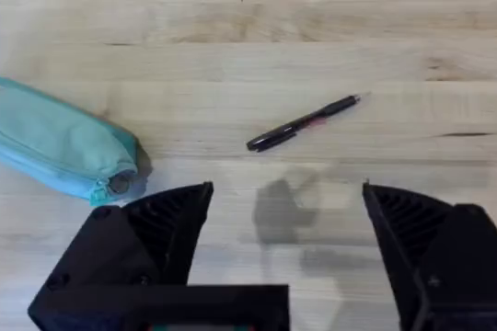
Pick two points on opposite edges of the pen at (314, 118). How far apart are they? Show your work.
Physical size ≈ 13.3 cm
Edges: (248, 149), (360, 97)
Size in pixels = sqrt((360 - 248)^2 + (149 - 97)^2) = 123 px
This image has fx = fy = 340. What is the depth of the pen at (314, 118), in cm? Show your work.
Depth = focal length * physical size / size in pixels = 340 * 13.3 / 123 = 36.8 cm
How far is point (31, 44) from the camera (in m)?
0.412
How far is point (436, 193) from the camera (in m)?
0.356
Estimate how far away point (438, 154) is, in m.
0.359
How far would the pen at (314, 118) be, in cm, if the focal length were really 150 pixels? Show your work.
Depth = focal length * physical size / size in pixels = 150 * 13.3 / 123 = 16.2 cm
